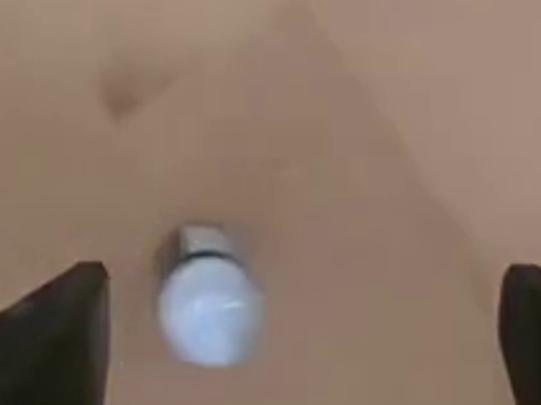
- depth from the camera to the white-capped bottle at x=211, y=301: 145 millimetres
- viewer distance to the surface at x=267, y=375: 189 millimetres
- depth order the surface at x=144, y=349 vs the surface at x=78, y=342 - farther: The surface at x=144, y=349
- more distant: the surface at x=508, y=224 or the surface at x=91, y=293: The surface at x=508, y=224
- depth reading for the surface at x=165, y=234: 178 millimetres
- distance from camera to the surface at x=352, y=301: 188 millimetres
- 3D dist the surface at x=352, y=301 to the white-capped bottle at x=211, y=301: 52 millimetres
